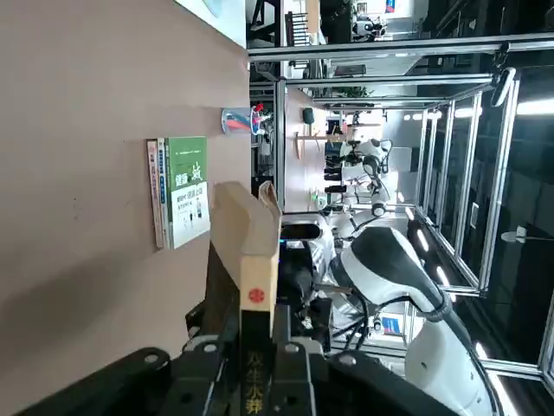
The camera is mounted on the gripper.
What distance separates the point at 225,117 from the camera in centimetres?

104.4 centimeters

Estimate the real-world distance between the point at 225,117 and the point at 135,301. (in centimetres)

61.6 centimeters

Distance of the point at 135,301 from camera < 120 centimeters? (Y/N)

Y

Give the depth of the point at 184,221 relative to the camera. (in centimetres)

76.1 centimeters

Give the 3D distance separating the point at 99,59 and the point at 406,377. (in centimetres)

63.0 centimeters

